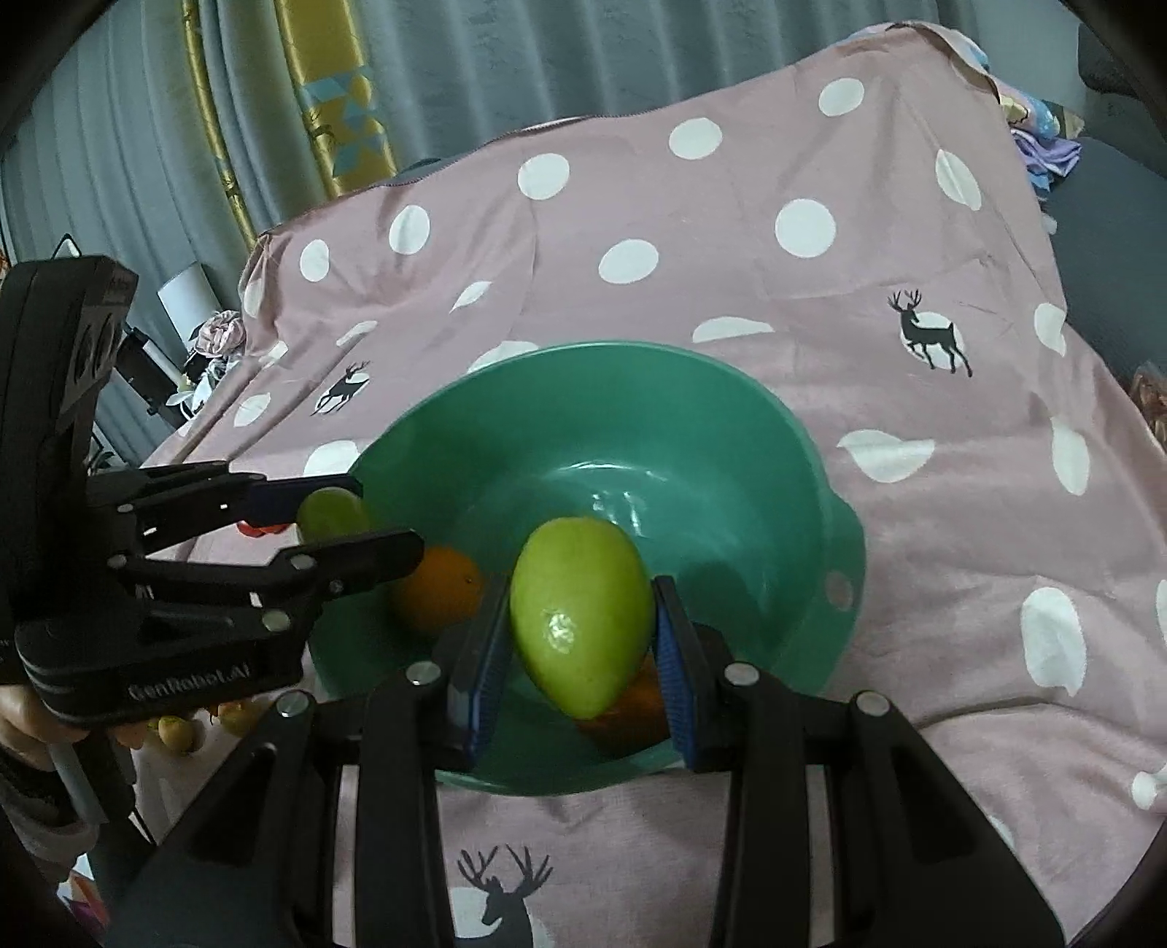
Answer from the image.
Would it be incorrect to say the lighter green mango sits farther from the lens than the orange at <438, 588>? yes
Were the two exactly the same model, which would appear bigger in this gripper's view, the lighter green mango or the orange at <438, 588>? the lighter green mango
